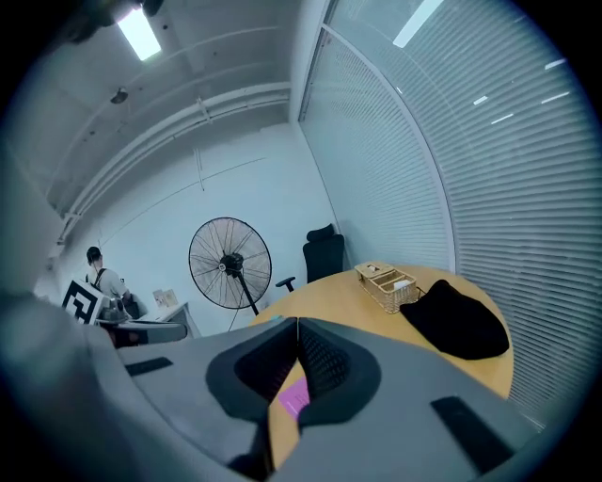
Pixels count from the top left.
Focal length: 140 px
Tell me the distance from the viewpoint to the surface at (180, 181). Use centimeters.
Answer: Depth: 136.9 cm.
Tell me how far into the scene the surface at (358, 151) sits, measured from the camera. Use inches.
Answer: The camera is 29.9 in from the surface at (358, 151).
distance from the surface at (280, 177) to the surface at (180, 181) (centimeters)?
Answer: I get 129.9 cm.
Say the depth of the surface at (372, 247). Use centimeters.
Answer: Its depth is about 100.9 cm.
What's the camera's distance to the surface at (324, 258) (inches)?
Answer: Around 57.1 in.
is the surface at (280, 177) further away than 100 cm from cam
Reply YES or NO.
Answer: YES
